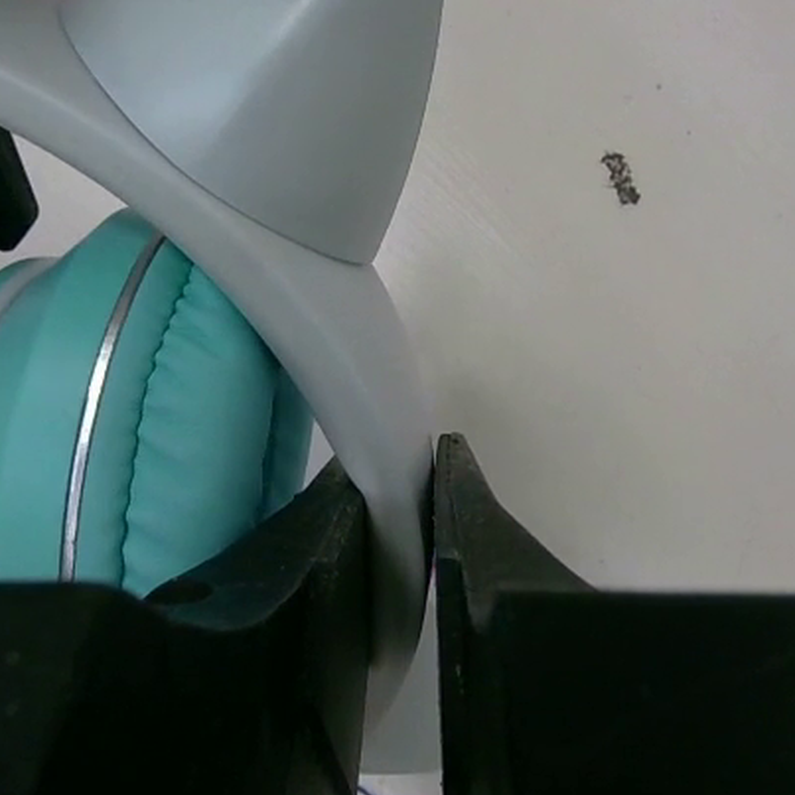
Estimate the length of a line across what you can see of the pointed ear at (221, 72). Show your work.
Physical size ≈ 4.3 cm
Edges: (91, 72), (431, 72)
Apparent size = 431 − 91 = 340 px
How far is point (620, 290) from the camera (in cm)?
37.4
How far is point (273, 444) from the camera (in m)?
0.12
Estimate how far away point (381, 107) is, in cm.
10.1
